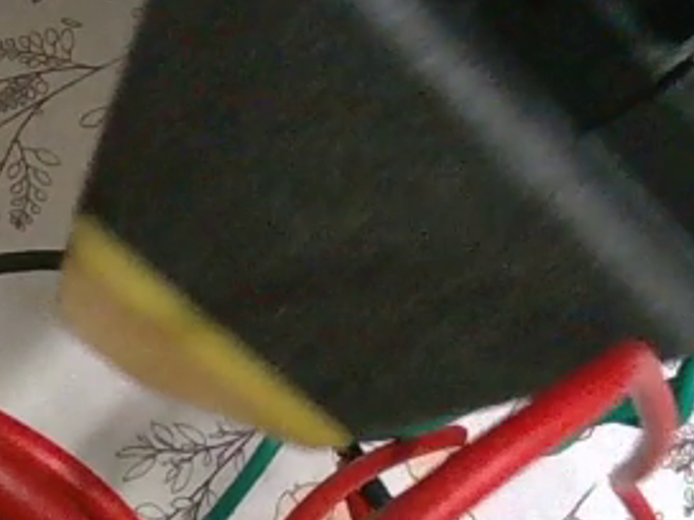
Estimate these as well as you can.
Tell me the distance from the viewpoint to pixel column 376, row 230. A rough figure will do. Write numbers in words. -> Eight centimetres
what is distance of pixel column 511, row 332 to the camera
A rough figure will do. Write numbers in words. -> Nine centimetres
What is the distance between pixel column 419, row 393 and pixel column 511, row 332, measured point to point? A rough figure will do. Write numbers in words. -> One centimetre
depth of pixel column 315, row 309
A rough figure will do. Write numbers in words. -> Nine centimetres
Report the point-to-point distance between pixel column 376, row 230 and pixel column 52, row 82. A rough figure will do. Write numbers in words. -> Twelve centimetres
Could you tell me how far apart pixel column 315, row 309 and pixel column 641, row 8 really are? A rough figure will do. Write numbers in words. -> Three centimetres
